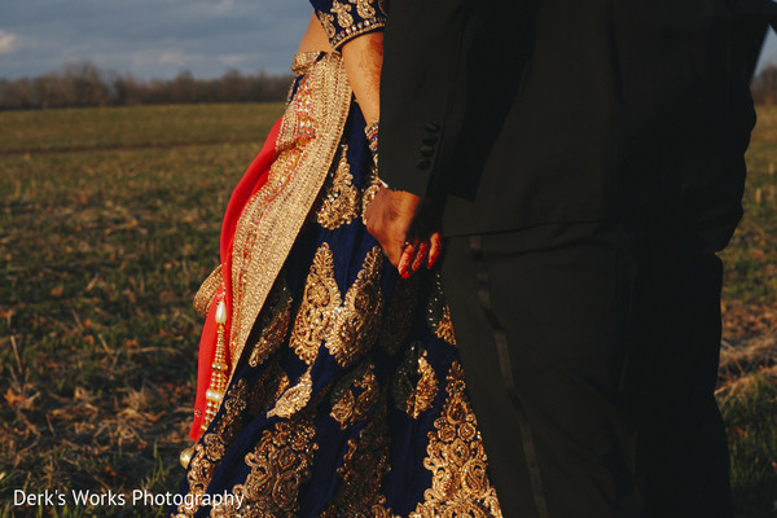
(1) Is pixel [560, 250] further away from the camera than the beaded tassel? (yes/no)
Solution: No
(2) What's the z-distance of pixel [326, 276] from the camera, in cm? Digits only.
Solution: 170
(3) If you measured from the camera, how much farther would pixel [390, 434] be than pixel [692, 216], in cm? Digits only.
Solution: 31
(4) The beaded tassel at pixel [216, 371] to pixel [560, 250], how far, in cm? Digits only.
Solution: 68
